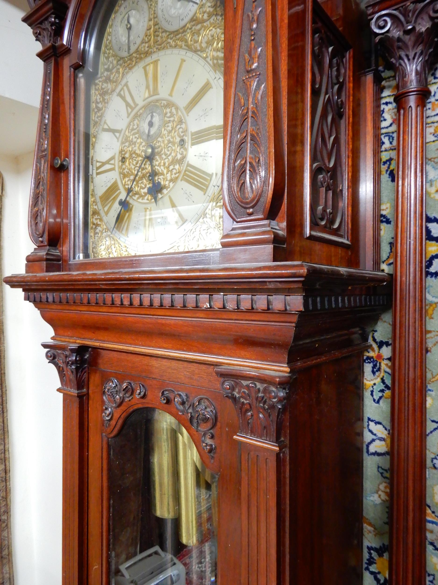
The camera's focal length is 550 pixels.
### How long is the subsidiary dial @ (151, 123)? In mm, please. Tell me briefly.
It measures roughly 57 millimetres.

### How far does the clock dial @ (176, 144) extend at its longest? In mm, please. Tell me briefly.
Somewhere around 296 millimetres.

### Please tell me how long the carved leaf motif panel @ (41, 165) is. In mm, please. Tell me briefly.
Best guess, 300 millimetres.

